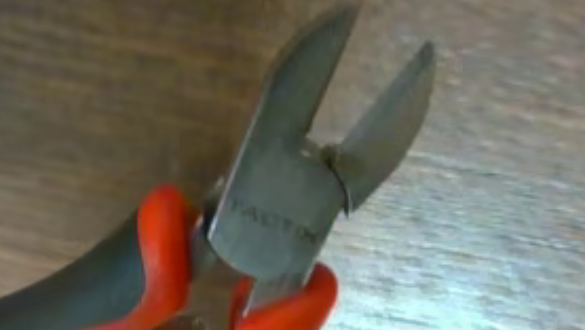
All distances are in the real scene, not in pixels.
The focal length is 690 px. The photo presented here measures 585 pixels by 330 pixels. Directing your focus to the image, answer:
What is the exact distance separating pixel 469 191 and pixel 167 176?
0.045m

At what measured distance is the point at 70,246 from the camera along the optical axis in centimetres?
10.5

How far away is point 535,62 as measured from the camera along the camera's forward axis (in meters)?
0.099

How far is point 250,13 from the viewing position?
0.312ft

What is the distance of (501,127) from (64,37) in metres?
0.063

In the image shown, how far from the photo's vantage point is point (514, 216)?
106 millimetres

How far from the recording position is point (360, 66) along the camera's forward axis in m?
0.098

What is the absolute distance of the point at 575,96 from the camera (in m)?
0.100

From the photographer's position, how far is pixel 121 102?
9.8 centimetres

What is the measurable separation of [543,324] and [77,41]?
0.278ft

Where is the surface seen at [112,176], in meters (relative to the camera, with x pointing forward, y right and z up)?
(0.102, -0.027, -0.002)

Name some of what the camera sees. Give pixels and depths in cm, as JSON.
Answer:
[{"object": "side cutters", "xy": [281, 195], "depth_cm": 7.5}]

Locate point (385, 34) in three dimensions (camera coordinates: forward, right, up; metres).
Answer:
(0.097, 0.013, 0.018)

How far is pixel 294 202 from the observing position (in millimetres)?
76
